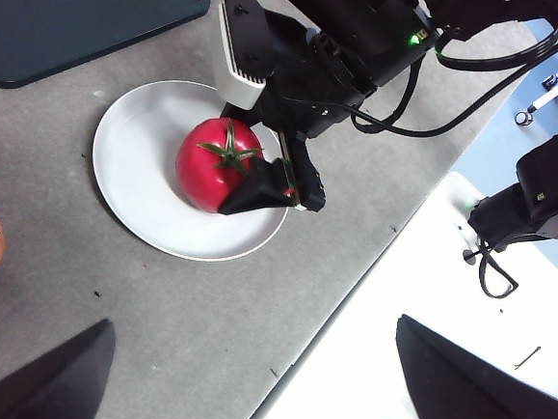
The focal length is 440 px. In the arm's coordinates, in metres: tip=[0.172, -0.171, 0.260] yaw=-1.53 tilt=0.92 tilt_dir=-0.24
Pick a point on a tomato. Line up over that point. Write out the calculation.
Tomato: pixel (214, 154)
Going straight down, the gripper lands at: (147, 417)
Gap right in the image ~ 0.022 m
Gap up in the image ~ 0.189 m
Image right, in the arm's axes = (cos(yaw), sin(yaw)) = (cos(-1.53), sin(-1.53)) = (0.041, -0.999)
Image up, in the arm's axes = (-sin(yaw), cos(yaw)) = (0.999, 0.041)
Move = gap right * image right + gap up * image up = 0.022 * (0.041, -0.999) + 0.189 * (0.999, 0.041) = (0.190, -0.014) m
Goal = tip + move = (0.172, -0.171) + (0.190, -0.014) = (0.362, -0.185) m
Distance to move = sqrt(0.190**2 + (-0.014)**2) = 0.191 m
Lined up to begin with (within 0.02 m)? 0.191 >= 0.02, so no
